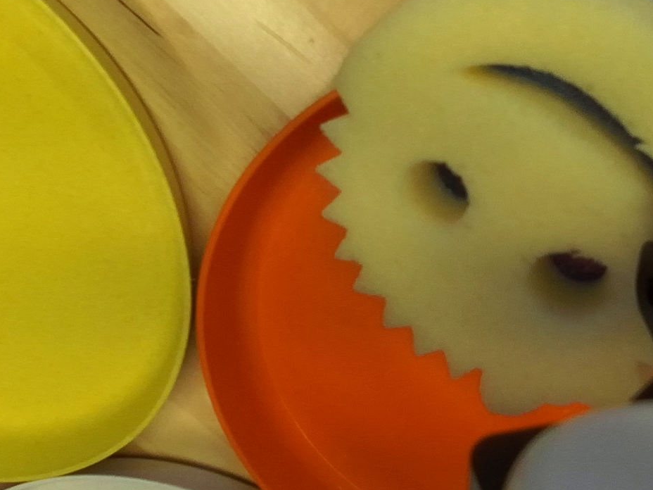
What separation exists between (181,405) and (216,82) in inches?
5.89

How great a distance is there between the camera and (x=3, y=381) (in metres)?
0.36

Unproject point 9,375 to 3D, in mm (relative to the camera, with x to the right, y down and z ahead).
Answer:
(-140, 58, 353)

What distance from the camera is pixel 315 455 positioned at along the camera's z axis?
325 millimetres

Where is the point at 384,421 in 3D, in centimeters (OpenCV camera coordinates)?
(2.5, 7.3, 31.0)

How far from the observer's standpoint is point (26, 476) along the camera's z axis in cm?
34.8

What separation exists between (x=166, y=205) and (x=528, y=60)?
18.1 cm

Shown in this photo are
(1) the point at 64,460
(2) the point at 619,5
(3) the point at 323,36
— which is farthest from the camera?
(1) the point at 64,460

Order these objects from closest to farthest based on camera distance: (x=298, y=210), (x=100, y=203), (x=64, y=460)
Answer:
(x=298, y=210)
(x=100, y=203)
(x=64, y=460)

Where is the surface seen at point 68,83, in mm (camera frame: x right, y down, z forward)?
(-90, -57, 278)

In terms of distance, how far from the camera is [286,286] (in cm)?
29.4

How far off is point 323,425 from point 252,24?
0.17 meters

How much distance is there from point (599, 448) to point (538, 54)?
0.09 metres

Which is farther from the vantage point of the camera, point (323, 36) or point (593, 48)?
point (323, 36)

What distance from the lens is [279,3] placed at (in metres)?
0.25

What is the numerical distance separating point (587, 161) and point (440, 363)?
158mm

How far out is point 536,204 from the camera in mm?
157

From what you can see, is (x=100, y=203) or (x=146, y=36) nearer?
(x=146, y=36)

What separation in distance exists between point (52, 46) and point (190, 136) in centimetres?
5.4

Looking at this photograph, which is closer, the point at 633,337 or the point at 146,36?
the point at 633,337

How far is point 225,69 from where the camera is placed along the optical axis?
0.26m

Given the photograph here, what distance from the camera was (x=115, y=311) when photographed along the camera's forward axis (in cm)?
32.2

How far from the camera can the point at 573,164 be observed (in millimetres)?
148
